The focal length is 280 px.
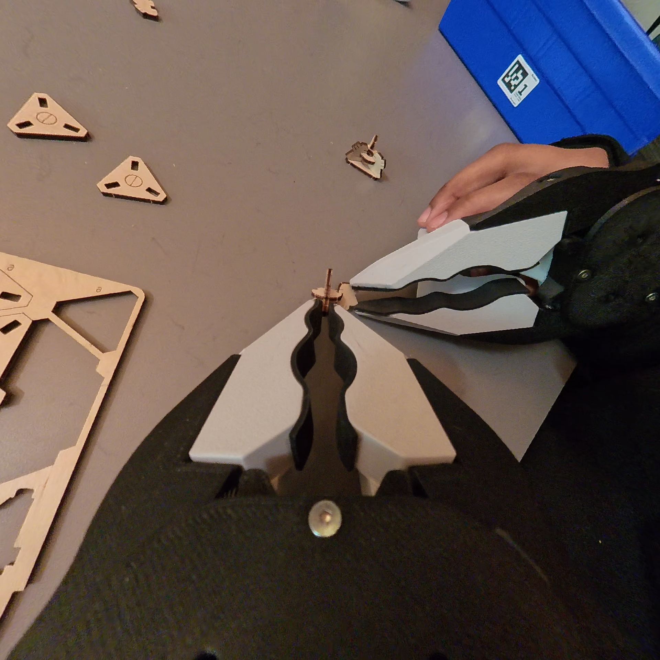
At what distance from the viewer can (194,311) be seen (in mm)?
141

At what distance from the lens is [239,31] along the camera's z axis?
0.217 meters

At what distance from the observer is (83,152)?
0.469 feet

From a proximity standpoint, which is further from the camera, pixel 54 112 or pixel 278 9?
pixel 278 9

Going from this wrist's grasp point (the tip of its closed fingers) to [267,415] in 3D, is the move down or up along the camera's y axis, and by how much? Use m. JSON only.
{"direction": "down", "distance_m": 0.037}

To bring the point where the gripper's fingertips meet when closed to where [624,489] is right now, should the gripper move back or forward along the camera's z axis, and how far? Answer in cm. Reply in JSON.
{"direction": "forward", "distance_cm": 2.3}

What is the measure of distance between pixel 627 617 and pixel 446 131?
1.284ft

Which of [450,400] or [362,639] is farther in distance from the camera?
[450,400]

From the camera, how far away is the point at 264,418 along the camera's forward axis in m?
0.073

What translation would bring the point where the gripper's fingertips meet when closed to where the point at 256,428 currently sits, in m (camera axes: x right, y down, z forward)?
(-0.019, 0.039, -0.082)

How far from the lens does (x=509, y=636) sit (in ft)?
0.125

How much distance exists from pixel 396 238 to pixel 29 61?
0.233 m

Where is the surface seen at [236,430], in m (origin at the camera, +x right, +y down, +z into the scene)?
(-0.024, 0.025, 0.070)

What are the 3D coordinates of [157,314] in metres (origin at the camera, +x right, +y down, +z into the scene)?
(-0.083, -0.008, 0.134)

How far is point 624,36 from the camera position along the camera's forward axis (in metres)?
0.373

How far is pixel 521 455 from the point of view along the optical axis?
195 millimetres

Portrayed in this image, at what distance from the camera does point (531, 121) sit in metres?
0.338

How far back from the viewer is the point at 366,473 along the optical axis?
0.244 ft

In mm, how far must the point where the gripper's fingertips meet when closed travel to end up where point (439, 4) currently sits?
538

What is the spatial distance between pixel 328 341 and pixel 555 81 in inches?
15.85

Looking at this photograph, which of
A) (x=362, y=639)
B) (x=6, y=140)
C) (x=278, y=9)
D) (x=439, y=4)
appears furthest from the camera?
(x=439, y=4)

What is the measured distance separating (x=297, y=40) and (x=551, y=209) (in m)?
0.267

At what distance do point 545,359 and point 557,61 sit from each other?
32.6 centimetres

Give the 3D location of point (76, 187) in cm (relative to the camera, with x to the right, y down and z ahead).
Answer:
(-12.5, -7.0, 13.7)

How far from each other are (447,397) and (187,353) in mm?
116

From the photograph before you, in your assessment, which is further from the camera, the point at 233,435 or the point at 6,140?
the point at 6,140

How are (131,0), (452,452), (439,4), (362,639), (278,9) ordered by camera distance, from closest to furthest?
(362,639)
(452,452)
(131,0)
(278,9)
(439,4)
